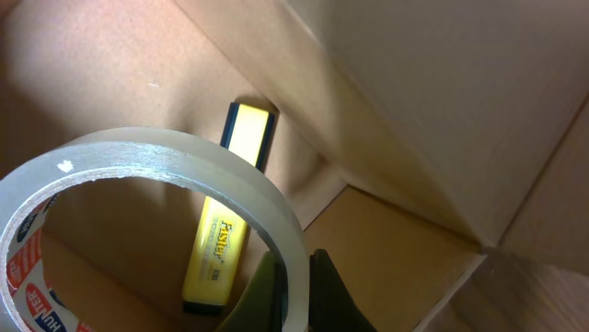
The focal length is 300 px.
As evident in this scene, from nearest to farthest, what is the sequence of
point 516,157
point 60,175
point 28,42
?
point 60,175 < point 516,157 < point 28,42

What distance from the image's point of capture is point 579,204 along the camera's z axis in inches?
3.68

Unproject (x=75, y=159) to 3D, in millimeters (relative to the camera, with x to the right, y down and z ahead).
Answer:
(-53, -1, 73)

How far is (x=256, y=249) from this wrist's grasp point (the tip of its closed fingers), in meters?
0.09

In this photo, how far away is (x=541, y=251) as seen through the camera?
89mm

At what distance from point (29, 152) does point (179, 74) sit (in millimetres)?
81

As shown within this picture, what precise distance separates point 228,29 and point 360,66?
0.221 feet

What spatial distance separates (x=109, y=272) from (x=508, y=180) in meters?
0.19

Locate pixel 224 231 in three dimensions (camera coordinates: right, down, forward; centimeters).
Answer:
(-3.5, 3.5, 15.5)

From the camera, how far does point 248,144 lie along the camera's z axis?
0.15 meters

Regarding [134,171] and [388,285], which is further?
[388,285]

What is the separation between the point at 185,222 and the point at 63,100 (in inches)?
3.34

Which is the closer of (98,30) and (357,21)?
(357,21)

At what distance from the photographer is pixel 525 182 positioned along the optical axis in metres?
0.10

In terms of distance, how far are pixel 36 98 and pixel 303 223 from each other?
151 millimetres

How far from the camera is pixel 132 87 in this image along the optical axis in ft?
0.49

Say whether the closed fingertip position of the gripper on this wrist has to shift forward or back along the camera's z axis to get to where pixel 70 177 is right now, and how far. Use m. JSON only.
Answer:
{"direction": "back", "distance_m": 0.021}

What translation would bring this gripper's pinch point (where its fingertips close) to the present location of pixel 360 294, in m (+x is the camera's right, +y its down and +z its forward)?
(0.026, 0.015, 0.019)

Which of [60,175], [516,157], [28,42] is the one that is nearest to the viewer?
[60,175]

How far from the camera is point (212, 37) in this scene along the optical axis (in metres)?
0.15

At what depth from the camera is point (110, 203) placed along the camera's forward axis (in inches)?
6.14

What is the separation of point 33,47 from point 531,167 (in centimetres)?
21.1

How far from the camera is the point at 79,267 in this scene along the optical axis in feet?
0.49

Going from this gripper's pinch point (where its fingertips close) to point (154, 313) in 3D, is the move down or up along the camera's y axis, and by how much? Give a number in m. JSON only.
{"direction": "down", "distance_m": 0.049}

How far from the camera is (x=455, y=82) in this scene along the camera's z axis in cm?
8.7

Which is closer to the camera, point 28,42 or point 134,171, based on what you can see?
point 134,171

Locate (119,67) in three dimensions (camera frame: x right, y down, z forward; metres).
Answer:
(-0.086, -0.048, 0.148)
